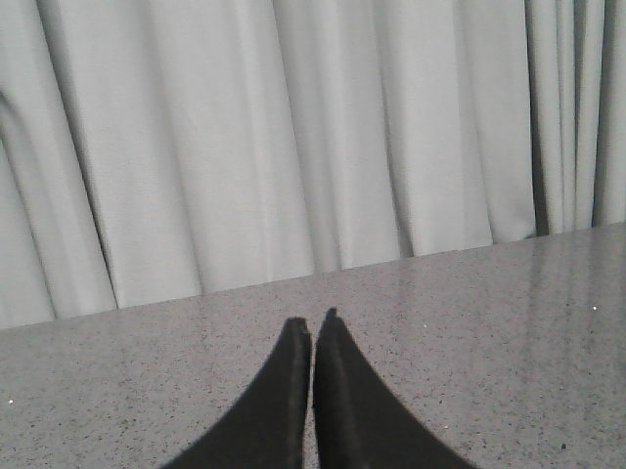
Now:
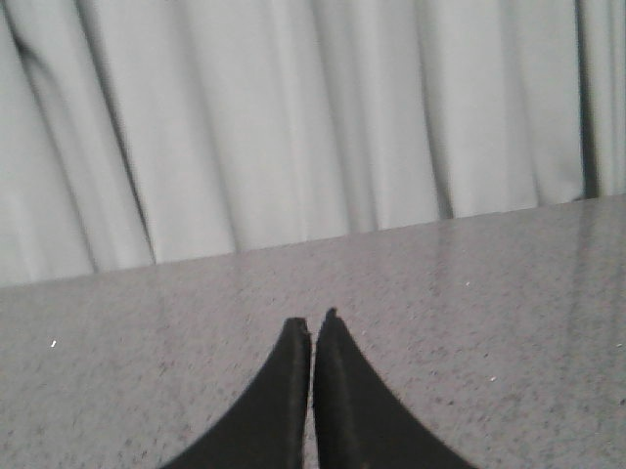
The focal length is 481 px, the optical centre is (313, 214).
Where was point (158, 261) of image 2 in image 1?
[121, 306]
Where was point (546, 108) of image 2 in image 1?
[497, 152]
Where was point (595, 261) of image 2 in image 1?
[545, 300]
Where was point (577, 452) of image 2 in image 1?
out of view
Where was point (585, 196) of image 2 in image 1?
[536, 234]
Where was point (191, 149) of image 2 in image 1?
[155, 194]
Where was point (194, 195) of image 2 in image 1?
[158, 239]
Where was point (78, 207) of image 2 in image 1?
[39, 253]
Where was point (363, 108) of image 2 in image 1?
[325, 153]
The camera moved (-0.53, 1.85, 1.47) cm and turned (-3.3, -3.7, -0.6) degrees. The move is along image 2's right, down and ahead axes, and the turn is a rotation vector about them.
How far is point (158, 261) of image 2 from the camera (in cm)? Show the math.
Match in image 1: (121, 306)
Lens distortion: small
With the camera's turn undone = (121, 306) rotated by (3.3, 3.7, 0.6) degrees = (157, 274)
Disparity in y = 274 - 261 = 13 px
Pixels from centre = 274 - 214 = 60 px
Depth = (focal length × move down - pixels from centre × move ahead) / disparity = (481 × 1.85 - 60 × 1.47) / 13 = (889.85 - 88.2) / 13 = 801.65 / 13 = 61.7 cm
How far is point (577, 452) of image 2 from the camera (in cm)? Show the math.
Match in image 1: out of view, so can't triangulate
Depth ≈ 27.9 cm
